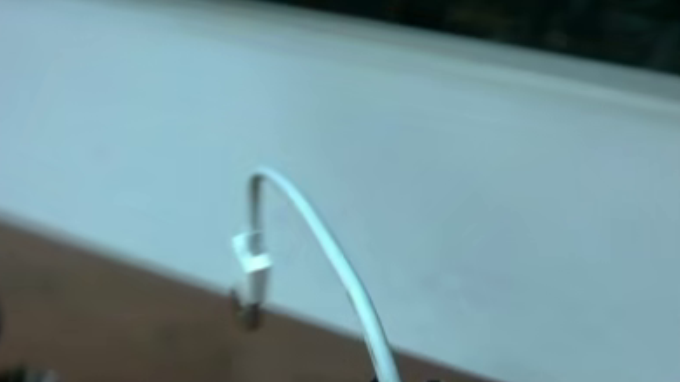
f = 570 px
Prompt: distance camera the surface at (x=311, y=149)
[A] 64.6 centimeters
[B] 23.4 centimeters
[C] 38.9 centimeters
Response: A

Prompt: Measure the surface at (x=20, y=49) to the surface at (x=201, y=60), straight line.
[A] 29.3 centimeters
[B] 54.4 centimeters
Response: A

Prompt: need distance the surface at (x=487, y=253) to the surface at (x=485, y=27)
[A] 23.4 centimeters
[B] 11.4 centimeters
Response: A

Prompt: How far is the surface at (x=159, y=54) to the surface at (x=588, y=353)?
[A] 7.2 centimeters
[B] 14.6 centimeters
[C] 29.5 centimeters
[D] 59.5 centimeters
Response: D

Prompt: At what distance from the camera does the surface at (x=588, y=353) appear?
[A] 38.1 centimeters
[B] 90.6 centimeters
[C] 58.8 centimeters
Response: C

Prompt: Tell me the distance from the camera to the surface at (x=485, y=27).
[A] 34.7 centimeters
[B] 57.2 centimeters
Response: B

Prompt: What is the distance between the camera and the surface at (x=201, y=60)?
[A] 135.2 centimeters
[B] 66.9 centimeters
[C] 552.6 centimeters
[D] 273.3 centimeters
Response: B

